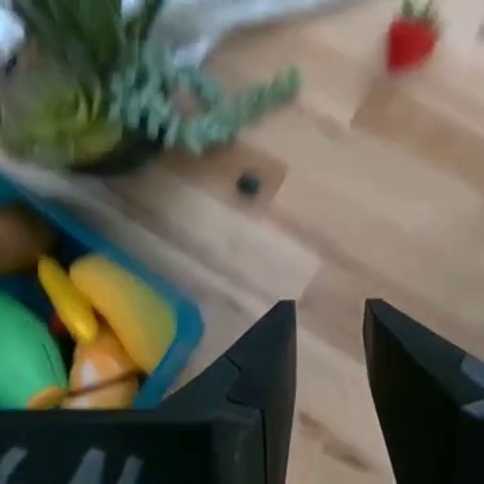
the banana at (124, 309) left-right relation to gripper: Left
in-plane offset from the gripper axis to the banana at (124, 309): Left by 111 mm / down by 71 mm
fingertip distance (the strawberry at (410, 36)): 227 mm
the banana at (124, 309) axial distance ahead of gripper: 130 mm
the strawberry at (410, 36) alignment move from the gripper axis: Right by 62 mm / up by 81 mm
